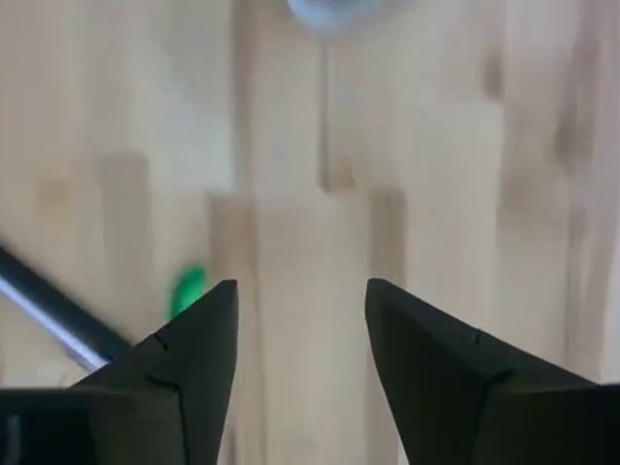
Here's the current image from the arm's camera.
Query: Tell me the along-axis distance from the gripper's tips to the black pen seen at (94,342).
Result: ~10.2 cm
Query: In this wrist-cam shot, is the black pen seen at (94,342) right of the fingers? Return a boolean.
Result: false
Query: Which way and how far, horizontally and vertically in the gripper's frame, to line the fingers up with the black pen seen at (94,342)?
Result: left: 11.1 cm / down: 8.4 cm
